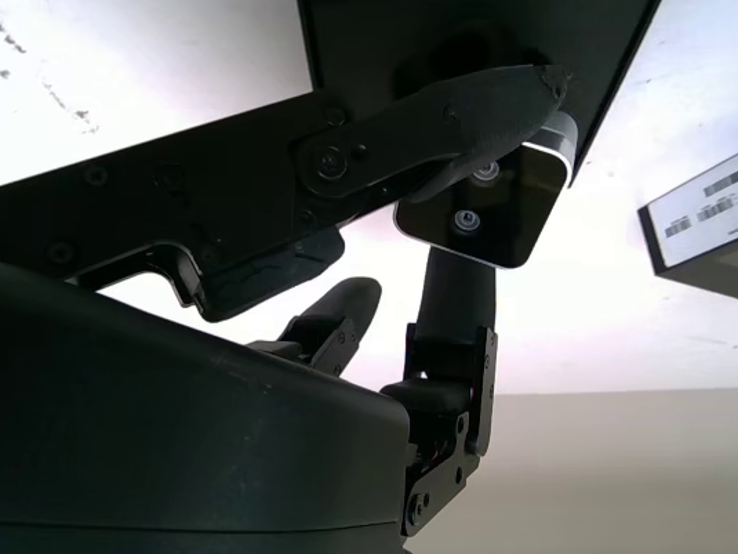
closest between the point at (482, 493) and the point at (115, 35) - the point at (115, 35)
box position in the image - (471, 15)
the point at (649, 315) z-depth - 44 cm
